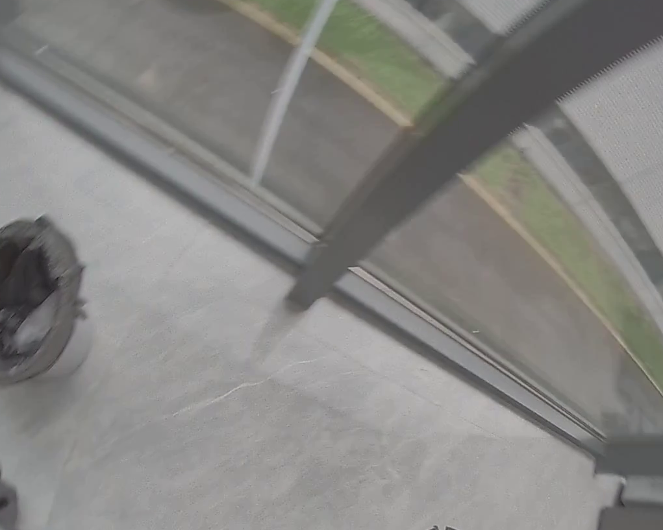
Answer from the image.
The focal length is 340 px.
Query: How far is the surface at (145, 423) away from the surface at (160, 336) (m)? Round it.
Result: 0.19 meters.
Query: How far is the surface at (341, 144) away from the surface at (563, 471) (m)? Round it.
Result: 1.40 meters.
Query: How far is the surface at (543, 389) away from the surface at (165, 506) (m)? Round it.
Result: 1.20 meters.
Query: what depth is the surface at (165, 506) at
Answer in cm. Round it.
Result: 58 centimeters.
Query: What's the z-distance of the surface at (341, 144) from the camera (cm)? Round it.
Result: 64 centimeters.
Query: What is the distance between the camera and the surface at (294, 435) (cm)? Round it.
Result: 74 centimeters.
